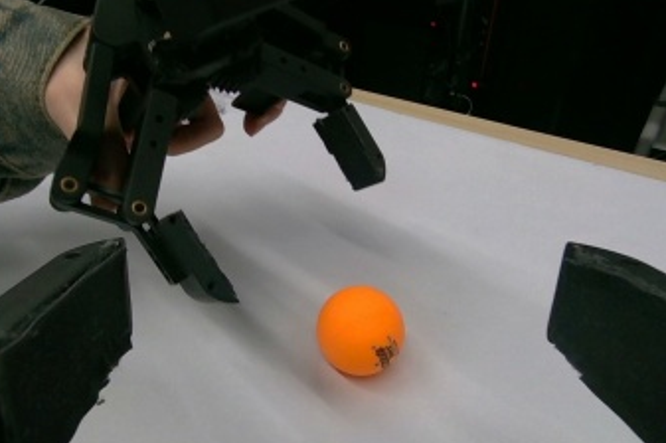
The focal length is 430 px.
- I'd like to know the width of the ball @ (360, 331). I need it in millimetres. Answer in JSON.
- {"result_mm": 38}
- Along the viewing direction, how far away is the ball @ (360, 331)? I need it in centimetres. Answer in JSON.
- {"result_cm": 18}
